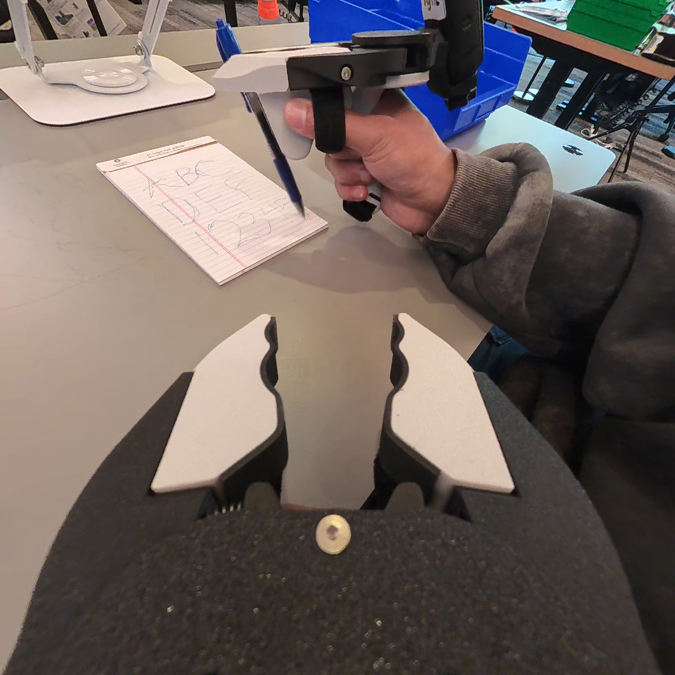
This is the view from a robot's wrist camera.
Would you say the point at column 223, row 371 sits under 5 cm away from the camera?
no
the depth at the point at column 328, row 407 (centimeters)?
Looks like 18.8 cm.
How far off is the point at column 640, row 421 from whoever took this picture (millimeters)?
The point at column 640, row 421 sits about 190 mm away.
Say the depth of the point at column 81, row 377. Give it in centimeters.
Looks like 17.7 cm.
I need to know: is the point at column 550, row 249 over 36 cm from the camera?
no
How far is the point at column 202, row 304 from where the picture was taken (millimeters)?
Depth: 218 mm.
